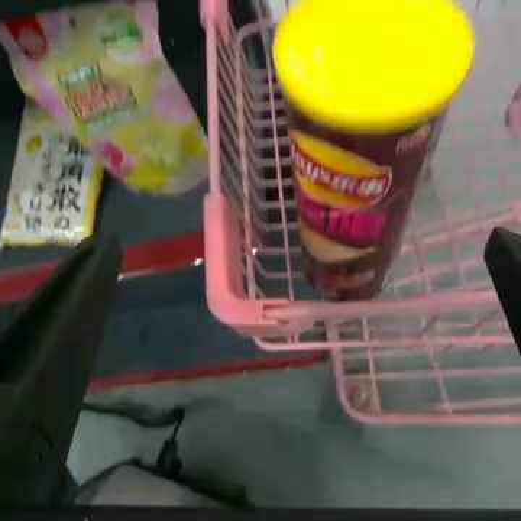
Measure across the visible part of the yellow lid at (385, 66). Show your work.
Actual span ≈ 6.2 cm
Endpoints: (277, 66), (469, 66)
Span in the image = 469 − 277 = 192 px
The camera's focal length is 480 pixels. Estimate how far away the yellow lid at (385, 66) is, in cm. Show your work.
Distance = focal length × actual span ÷ span in the image = 480 × 6.2 ÷ 192 = 15.5 cm
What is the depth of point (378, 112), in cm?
15.2
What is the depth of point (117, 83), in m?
0.430
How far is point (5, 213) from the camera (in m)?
0.616
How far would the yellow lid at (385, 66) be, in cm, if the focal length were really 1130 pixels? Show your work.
Distance = focal length × actual span ÷ span in the image = 1130 × 6.2 ÷ 192 = 36.5 cm
